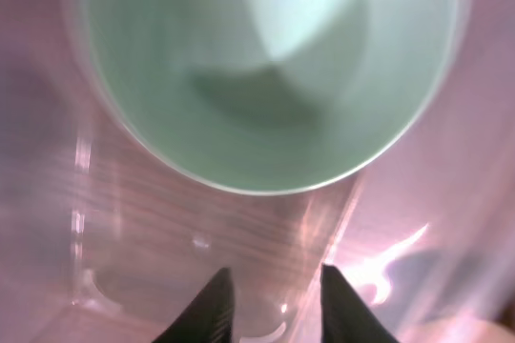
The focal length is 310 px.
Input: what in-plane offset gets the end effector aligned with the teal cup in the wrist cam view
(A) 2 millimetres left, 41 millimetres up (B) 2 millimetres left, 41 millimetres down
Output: A
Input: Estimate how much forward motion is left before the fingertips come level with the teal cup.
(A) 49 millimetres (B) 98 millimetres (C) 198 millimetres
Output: B
